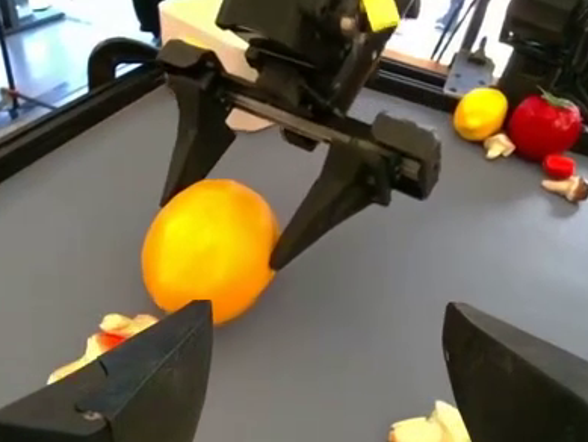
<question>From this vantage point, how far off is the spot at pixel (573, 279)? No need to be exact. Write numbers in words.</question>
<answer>Thirty-eight centimetres</answer>
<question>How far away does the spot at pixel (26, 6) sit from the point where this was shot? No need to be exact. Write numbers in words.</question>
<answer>Two hundred eighty-four centimetres</answer>
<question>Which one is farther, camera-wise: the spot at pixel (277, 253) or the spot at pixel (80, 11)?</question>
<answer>The spot at pixel (80, 11)</answer>
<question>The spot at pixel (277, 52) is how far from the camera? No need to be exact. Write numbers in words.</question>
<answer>Twenty-seven centimetres</answer>
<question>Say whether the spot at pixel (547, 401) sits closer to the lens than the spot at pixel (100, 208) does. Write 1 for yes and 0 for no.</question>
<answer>1</answer>
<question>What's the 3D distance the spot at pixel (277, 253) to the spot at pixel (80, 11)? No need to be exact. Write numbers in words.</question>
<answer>Three hundred thirty-one centimetres</answer>
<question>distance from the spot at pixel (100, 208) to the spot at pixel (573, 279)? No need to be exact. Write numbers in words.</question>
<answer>Thirty-six centimetres</answer>
